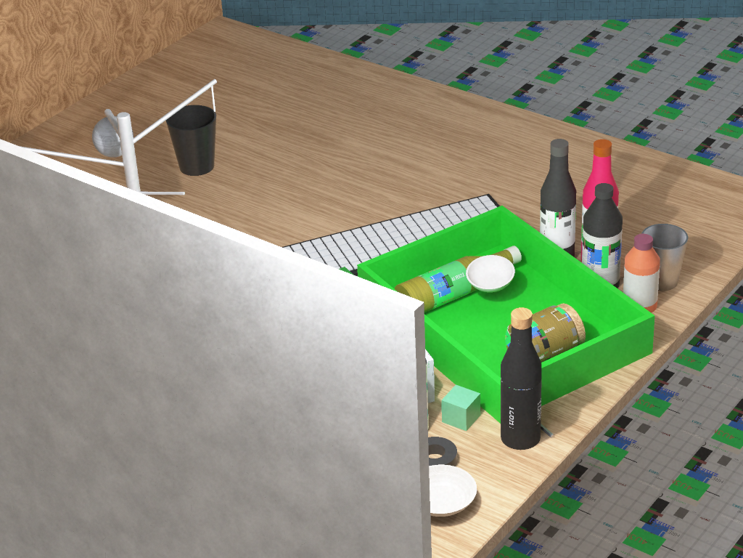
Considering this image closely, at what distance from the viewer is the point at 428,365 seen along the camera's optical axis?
8.852 feet

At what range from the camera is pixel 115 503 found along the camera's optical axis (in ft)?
8.891

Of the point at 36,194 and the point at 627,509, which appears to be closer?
the point at 36,194

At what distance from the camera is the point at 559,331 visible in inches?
108.60

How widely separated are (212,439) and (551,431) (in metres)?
0.537

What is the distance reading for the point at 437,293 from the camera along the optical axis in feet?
9.520

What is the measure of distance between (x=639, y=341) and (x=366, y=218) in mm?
618

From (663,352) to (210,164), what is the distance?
794 mm

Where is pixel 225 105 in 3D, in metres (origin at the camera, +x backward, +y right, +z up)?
(-3.534, -0.293, 0.347)

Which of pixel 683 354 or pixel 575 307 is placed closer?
pixel 575 307

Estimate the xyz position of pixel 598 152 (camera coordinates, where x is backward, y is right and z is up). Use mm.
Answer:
(-2902, 374, 207)

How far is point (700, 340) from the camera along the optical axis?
154.16 inches

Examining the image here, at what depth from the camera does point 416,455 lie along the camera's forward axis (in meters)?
2.210

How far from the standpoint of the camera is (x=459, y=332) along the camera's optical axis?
2.882 m

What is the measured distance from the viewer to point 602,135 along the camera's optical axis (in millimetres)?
3378

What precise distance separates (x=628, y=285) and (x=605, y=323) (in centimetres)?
7.3

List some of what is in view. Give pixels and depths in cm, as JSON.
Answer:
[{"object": "cup", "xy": [194, 139], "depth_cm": 282.9}, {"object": "bottle", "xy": [603, 235], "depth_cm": 288.8}]
